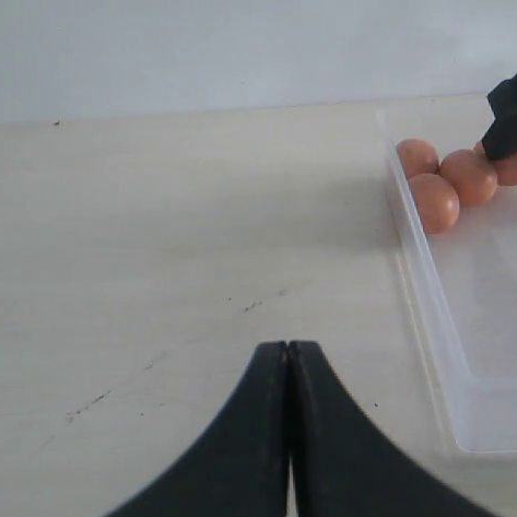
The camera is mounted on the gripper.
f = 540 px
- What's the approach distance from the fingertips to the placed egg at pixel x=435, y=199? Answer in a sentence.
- Along the tool axis, the placed egg at pixel x=435, y=199 sits beyond the tool tip by 29 cm.
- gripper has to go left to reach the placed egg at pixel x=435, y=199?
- Nope
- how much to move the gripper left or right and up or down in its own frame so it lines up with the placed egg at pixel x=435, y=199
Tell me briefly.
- Go 11 cm to the right and 4 cm down.
